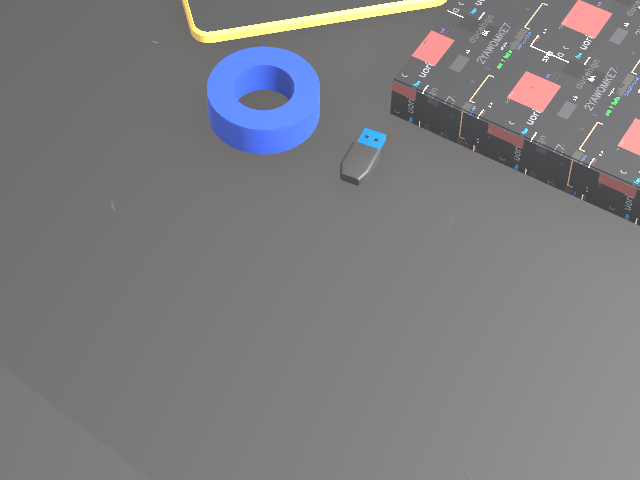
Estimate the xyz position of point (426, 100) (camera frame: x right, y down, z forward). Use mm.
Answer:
(54, -71, 920)

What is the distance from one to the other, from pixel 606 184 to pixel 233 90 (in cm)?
19.7

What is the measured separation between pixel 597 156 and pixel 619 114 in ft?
0.103

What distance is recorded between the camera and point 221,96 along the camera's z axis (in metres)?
0.922

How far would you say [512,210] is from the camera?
2.965 feet

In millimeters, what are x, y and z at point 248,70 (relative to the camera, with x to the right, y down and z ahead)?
(-37, -88, 937)

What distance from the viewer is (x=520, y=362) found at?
2.777 ft

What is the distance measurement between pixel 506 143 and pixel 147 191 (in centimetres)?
18.3

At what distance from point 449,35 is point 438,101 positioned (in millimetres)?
46

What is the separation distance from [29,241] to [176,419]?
0.128 metres

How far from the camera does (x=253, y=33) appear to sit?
97.2cm

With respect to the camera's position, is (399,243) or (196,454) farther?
(399,243)

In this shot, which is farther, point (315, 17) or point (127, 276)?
point (315, 17)

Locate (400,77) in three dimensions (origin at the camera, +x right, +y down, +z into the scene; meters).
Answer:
(0.041, -0.083, 0.923)

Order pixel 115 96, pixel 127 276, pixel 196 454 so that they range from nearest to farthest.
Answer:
pixel 196 454 → pixel 127 276 → pixel 115 96

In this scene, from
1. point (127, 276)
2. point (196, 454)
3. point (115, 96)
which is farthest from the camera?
point (115, 96)

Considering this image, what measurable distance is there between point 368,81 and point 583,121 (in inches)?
4.74

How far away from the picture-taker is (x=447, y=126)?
925 millimetres

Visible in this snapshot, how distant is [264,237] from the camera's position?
0.890 m

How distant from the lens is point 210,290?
86.9cm

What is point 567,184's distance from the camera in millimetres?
906

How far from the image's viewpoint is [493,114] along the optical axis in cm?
90.9
